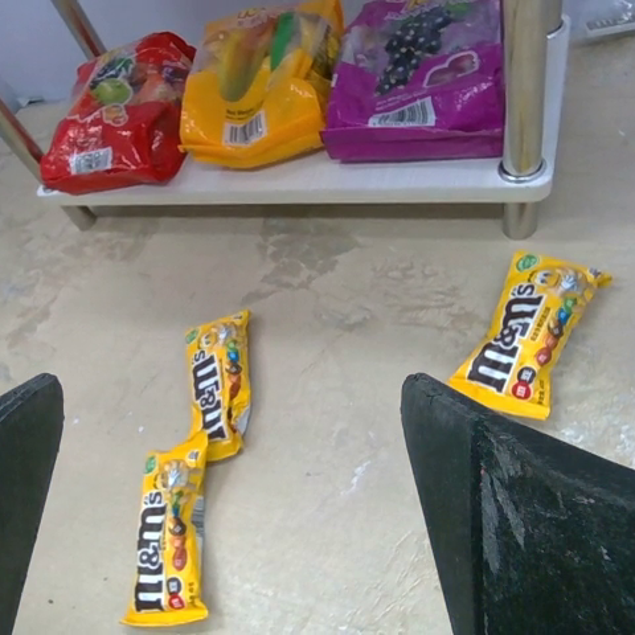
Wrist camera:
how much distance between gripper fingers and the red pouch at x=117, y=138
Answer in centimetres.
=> 44 centimetres
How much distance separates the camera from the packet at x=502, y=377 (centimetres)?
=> 38 centimetres
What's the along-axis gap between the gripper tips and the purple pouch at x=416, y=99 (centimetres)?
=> 30 centimetres
